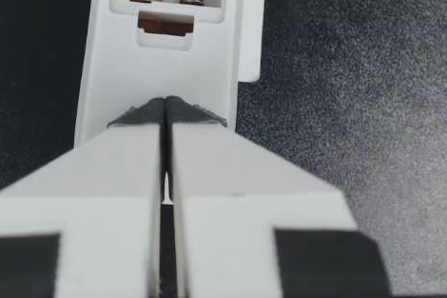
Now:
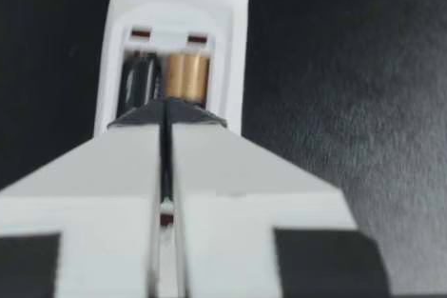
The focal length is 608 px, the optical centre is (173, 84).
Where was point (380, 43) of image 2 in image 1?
out of view
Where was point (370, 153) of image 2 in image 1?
out of view
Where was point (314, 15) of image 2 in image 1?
out of view
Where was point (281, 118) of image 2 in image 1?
out of view
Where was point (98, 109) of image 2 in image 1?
out of view
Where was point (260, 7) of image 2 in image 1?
out of view
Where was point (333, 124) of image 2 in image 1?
out of view
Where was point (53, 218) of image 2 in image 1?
on the gripper
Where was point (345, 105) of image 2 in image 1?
out of view
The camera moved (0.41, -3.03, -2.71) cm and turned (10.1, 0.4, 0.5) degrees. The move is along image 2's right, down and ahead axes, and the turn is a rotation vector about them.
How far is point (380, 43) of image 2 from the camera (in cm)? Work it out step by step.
Same point in image 1: out of view, so can't triangulate
Depth: about 24.0 cm
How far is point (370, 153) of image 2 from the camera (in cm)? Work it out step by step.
Same point in image 1: out of view, so can't triangulate
Depth: about 23.1 cm
